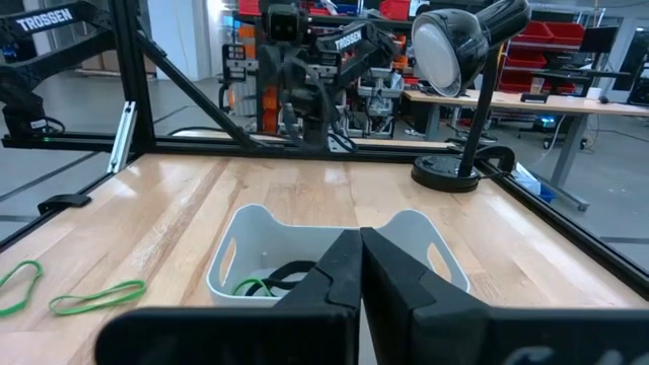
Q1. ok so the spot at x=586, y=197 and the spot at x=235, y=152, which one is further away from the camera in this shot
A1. spot at x=586, y=197

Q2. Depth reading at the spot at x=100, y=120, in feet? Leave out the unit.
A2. 10.3

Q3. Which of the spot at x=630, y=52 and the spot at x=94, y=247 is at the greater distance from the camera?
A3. spot at x=630, y=52

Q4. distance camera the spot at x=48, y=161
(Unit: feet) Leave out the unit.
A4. 8.7

